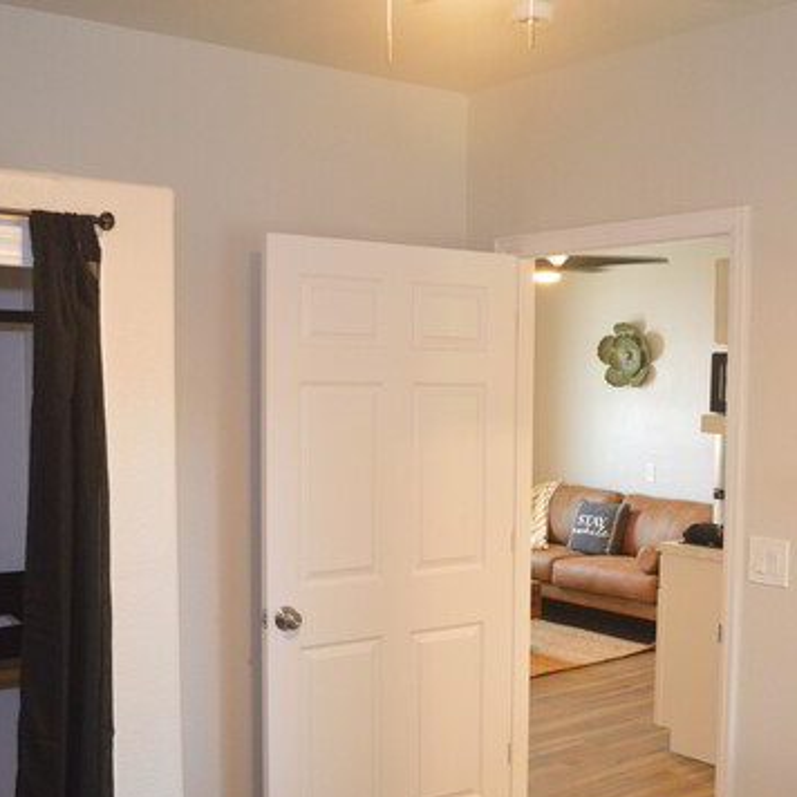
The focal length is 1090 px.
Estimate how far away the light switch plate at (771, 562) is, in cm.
302.1
